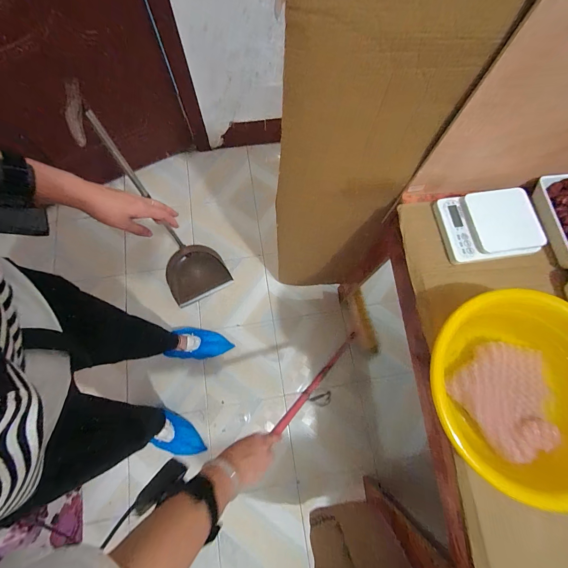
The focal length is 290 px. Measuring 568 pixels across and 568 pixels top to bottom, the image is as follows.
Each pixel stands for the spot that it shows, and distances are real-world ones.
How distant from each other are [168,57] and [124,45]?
149 millimetres

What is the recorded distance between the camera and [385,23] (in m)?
0.305

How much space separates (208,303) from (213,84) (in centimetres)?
93.4

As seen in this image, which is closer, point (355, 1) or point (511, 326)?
point (355, 1)

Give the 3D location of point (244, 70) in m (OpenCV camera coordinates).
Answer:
(-0.160, -0.862, 1.176)

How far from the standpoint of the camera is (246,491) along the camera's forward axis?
3.580 ft

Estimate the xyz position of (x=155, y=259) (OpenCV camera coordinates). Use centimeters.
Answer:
(-57.5, -10.8, 130.4)

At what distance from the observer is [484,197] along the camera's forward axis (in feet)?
1.838

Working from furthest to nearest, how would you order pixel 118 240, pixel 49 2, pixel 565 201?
pixel 118 240 → pixel 49 2 → pixel 565 201

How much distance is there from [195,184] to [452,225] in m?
1.186

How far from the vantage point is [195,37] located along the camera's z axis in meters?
1.110

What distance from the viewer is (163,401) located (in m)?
1.144

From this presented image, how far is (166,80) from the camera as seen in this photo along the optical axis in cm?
114.3

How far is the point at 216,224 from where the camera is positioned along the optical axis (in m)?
1.359

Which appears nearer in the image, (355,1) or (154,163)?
(355,1)

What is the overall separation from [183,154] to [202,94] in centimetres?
27.8

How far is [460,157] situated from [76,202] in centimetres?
61.7

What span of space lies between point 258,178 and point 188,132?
37.6cm

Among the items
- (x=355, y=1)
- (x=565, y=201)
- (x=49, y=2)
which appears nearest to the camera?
(x=355, y=1)

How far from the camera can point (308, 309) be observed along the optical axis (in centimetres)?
125.4

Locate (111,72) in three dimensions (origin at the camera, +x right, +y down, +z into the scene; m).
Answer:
(-0.657, -0.809, 1.111)

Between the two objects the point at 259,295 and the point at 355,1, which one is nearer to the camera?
the point at 355,1

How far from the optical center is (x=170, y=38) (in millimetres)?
1006
